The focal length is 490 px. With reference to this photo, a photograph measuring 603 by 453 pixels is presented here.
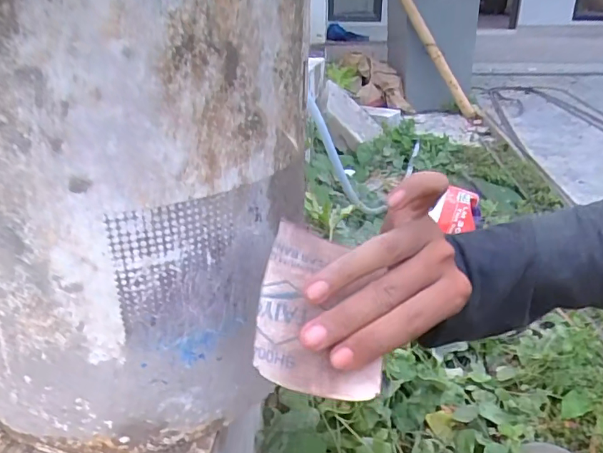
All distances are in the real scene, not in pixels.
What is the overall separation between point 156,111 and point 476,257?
247mm

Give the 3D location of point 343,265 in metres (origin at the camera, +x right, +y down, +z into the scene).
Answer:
(0.023, 0.021, 0.266)

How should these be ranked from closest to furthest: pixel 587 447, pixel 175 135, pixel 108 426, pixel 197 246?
1. pixel 175 135
2. pixel 197 246
3. pixel 108 426
4. pixel 587 447

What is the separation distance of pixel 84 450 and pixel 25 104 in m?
0.232

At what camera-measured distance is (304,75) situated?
33.6 centimetres

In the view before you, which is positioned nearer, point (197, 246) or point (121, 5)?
point (121, 5)

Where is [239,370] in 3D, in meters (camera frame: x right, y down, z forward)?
(-0.044, 0.102, 0.347)

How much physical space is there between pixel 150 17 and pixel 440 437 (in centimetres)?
76.2

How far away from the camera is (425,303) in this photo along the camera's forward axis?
27.4 centimetres

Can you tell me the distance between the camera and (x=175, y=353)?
0.308 m

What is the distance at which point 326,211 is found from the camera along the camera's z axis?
1040mm

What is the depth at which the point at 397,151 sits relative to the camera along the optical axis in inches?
82.36

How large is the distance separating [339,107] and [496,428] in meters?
1.568

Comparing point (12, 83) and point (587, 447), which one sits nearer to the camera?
point (12, 83)

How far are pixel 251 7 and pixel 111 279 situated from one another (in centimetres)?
16.5

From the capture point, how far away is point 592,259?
36.9 cm

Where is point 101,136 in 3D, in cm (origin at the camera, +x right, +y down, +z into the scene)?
(-9.7, -4.4, 23.8)

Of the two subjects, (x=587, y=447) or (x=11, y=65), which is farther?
(x=587, y=447)

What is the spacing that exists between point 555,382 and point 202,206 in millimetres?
832

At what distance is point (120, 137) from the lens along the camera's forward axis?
0.241 metres

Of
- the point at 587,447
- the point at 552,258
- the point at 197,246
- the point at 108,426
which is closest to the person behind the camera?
the point at 197,246

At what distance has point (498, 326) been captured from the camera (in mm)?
378

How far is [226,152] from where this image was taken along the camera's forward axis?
274 millimetres
